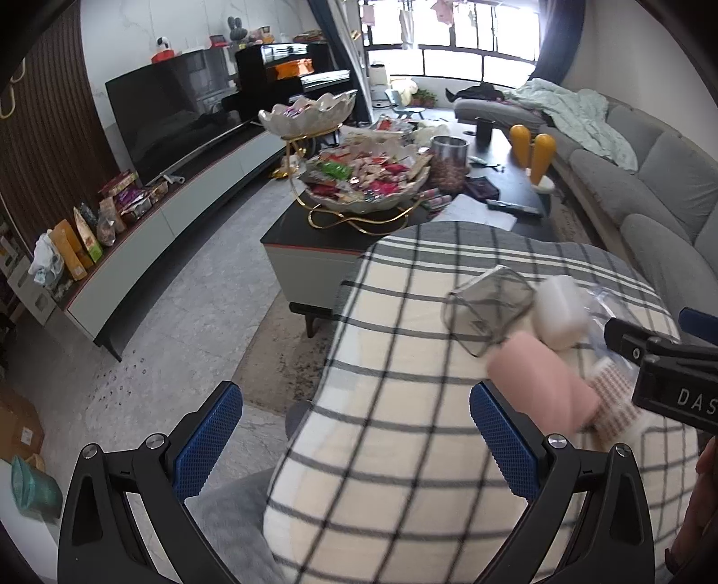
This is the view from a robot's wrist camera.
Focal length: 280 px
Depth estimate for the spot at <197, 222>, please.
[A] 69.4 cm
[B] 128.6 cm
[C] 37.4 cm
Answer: [B]
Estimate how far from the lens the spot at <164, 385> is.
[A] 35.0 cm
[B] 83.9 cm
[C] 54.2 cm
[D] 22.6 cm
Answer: [B]
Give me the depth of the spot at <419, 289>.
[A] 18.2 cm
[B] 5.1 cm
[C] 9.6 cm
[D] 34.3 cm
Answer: [D]
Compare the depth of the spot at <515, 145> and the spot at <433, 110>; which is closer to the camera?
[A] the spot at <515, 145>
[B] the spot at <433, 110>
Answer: [A]
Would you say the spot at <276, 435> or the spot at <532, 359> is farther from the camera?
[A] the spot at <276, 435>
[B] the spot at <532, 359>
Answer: [A]
